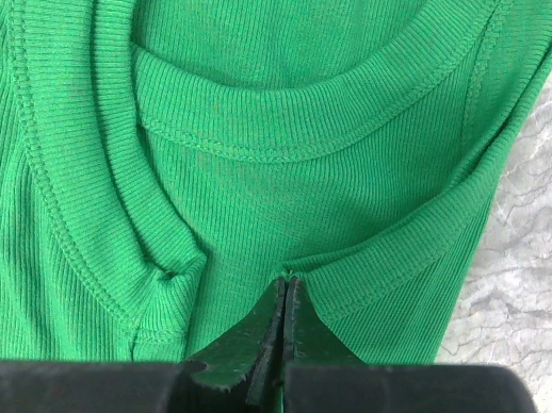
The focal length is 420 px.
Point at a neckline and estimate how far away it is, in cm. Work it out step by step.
Location: (311, 121)
Opposite edges: (140, 116), (463, 55)
Span in pixels = sqrt((463 - 140)^2 + (116 - 55)^2) = 329 px
Actual span: about 11.8 cm
Distance = focal length * actual span / span in pixels = 420 * 11.8 / 329 = 15.1 cm
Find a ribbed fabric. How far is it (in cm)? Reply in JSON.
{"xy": [169, 148], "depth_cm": 14.7}
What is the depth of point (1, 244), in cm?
14.0
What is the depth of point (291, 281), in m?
0.14
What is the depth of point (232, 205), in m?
0.15
